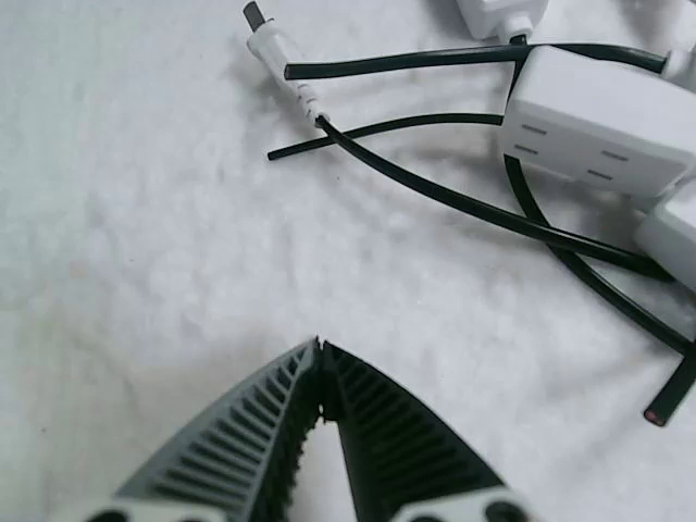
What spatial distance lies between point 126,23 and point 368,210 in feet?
0.401

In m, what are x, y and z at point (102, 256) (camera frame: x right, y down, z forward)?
(-0.077, 0.000, 0.163)

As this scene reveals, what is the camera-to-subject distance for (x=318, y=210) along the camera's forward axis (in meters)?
0.159

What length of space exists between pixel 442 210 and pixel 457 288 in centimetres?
2.5

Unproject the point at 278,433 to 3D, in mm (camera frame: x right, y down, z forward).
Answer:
(-11, 34, 94)

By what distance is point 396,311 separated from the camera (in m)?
0.146

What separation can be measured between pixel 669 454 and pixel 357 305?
91 millimetres

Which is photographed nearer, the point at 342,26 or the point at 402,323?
the point at 402,323

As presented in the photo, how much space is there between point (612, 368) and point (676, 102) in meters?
0.070

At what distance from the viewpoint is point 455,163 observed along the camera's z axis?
6.18 inches

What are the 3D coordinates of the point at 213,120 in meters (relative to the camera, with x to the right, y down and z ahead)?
(-0.043, -0.047, 0.173)

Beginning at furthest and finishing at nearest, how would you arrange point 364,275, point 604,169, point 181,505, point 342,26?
point 342,26, point 364,275, point 604,169, point 181,505

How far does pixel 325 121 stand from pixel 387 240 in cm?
4.3

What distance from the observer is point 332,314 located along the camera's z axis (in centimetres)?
14.8

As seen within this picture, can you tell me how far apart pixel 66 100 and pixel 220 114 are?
0.198 feet

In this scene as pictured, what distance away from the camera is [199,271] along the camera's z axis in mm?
158

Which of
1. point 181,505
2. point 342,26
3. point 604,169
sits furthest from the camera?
point 342,26

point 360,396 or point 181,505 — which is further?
point 360,396

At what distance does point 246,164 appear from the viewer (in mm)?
167

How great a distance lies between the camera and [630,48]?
155 millimetres

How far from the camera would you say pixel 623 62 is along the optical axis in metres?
0.156

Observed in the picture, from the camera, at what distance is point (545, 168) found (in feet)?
0.461
